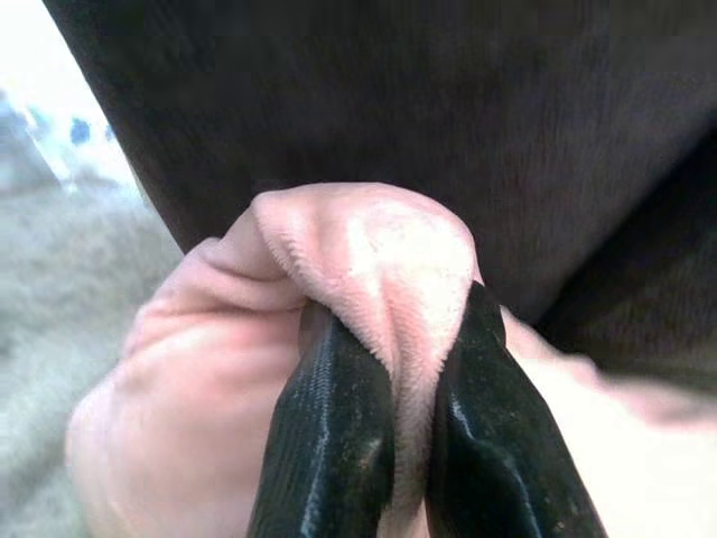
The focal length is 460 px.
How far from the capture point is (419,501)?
0.067 metres

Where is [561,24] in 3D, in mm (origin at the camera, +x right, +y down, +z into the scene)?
(50, -61, 113)

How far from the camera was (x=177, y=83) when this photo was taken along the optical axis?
0.135 meters

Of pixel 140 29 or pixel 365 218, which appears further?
pixel 140 29

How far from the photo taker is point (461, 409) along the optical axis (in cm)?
5.9

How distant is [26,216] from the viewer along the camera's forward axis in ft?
1.781

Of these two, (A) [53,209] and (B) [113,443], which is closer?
(B) [113,443]

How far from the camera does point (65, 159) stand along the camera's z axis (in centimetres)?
59.7

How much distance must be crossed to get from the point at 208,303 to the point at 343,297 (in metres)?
0.063

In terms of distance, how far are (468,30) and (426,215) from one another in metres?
0.063

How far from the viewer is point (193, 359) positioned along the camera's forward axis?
0.379 ft

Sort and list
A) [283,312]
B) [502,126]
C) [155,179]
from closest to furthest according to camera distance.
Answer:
[283,312], [502,126], [155,179]

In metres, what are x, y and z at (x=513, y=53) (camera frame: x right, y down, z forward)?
(0.040, -0.056, 0.119)

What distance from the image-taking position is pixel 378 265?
0.070 meters

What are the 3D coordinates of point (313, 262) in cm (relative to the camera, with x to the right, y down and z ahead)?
(-0.8, 0.0, 7.4)

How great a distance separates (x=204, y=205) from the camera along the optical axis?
0.618 feet

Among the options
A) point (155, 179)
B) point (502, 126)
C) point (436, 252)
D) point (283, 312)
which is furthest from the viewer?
point (155, 179)

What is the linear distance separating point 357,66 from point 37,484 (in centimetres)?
46.0

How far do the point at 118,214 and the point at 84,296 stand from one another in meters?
0.117

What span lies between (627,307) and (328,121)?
15.6 centimetres

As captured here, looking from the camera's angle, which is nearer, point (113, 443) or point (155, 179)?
point (113, 443)

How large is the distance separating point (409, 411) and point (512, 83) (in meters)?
0.102

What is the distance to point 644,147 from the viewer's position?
0.479 ft
